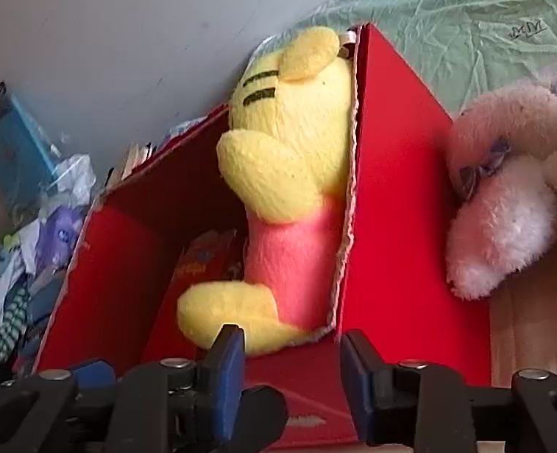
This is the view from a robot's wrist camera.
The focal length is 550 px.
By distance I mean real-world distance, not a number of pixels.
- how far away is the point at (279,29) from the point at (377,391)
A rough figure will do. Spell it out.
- seventy centimetres
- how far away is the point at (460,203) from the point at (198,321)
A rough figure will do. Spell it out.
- sixteen centimetres
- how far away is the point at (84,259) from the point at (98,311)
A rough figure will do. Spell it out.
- four centimetres
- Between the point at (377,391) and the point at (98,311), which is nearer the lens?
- the point at (377,391)
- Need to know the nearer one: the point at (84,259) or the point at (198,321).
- the point at (198,321)
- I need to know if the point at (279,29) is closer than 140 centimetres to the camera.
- yes
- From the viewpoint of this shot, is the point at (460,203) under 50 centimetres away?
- yes
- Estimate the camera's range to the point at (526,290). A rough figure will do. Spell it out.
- twenty-seven centimetres
